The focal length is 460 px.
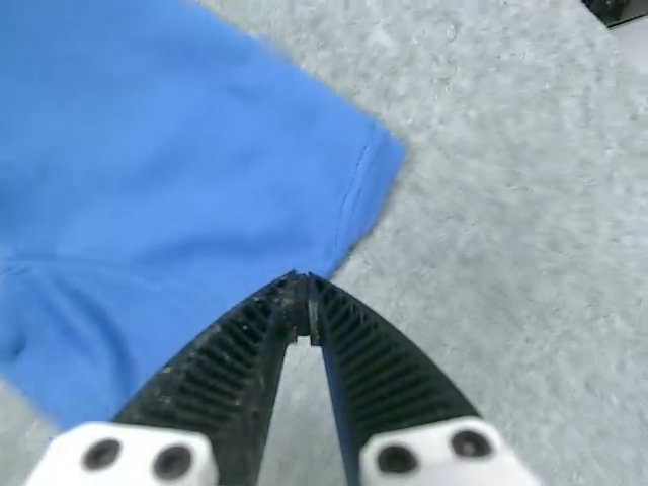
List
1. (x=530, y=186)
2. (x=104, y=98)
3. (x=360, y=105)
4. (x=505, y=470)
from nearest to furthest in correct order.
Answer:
1. (x=505, y=470)
2. (x=104, y=98)
3. (x=360, y=105)
4. (x=530, y=186)

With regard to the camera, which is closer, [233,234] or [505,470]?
[505,470]

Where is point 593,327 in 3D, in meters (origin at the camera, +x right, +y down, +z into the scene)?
(0.195, 0.065, 0.326)

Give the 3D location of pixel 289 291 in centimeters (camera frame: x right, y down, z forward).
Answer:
(-0.8, 1.5, 12.7)

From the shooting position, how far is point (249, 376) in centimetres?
9.4

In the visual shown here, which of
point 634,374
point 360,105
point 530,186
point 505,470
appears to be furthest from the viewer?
point 634,374

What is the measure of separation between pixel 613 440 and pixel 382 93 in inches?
12.09

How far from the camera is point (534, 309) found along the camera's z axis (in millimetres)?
310

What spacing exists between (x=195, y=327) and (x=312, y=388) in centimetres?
7.7

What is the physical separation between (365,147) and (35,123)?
168 millimetres

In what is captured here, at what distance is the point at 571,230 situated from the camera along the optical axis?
1.028 ft

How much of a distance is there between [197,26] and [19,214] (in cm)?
12.8

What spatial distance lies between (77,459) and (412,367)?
0.062m

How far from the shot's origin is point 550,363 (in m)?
0.318

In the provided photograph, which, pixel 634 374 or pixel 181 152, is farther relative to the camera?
pixel 634 374

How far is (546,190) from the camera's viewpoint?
0.999ft

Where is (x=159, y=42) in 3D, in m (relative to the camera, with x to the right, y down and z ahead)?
(-0.080, -0.098, 0.233)

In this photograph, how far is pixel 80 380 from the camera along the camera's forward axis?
0.235 meters

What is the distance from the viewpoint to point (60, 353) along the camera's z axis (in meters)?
0.231

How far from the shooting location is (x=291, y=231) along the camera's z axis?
258 millimetres

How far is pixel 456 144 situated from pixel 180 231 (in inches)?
6.71

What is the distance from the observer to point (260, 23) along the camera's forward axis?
0.811 feet
